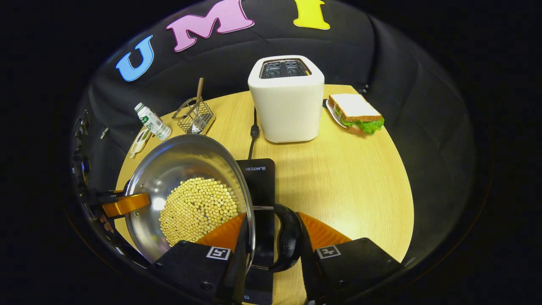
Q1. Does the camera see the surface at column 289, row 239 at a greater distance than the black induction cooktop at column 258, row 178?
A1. no

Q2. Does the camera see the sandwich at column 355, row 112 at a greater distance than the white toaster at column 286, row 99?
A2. yes

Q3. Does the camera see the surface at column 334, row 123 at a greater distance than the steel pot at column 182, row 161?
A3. yes

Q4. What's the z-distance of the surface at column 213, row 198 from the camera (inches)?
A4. 7.4 inches

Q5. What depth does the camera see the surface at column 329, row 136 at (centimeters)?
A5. 29.4 centimeters

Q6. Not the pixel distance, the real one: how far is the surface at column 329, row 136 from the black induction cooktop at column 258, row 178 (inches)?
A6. 7.7 inches

